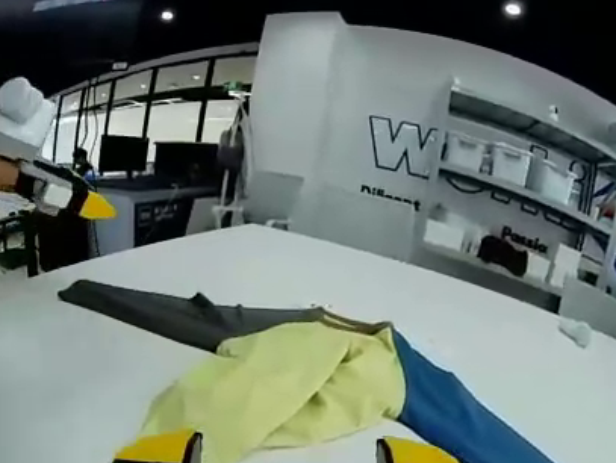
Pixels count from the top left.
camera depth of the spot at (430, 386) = 1.2 ft.
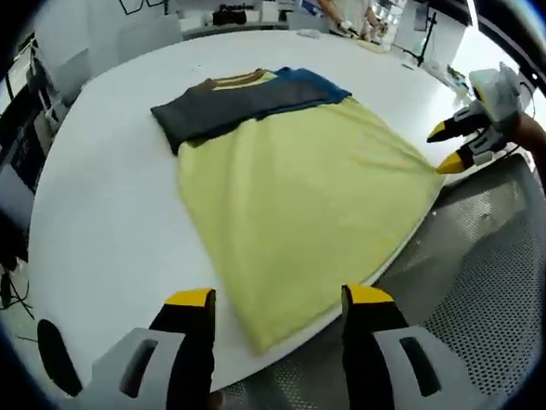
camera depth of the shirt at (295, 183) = 0.7 ft.
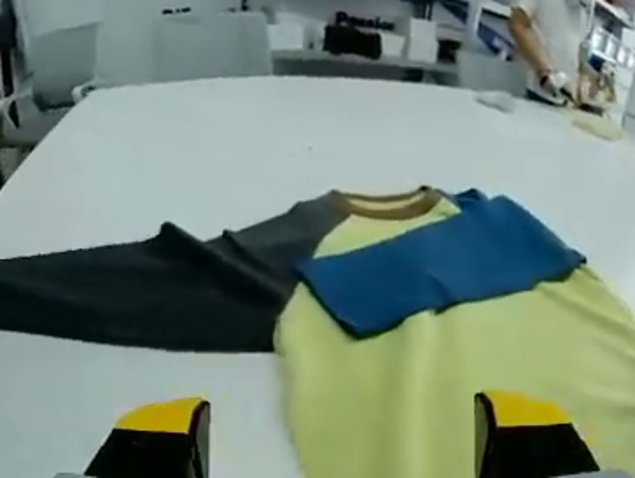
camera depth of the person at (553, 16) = 3.9 ft.
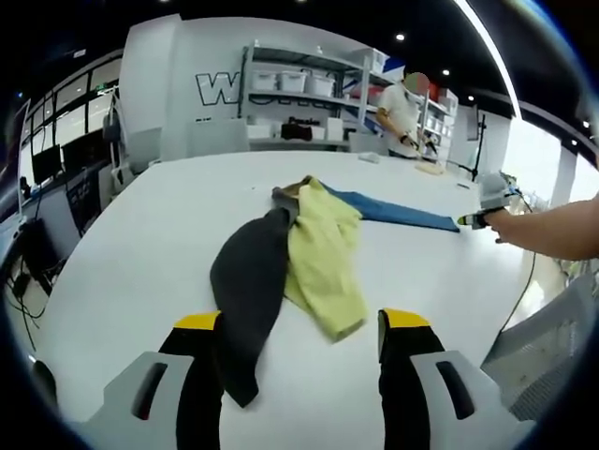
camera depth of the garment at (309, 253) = 0.8 ft.
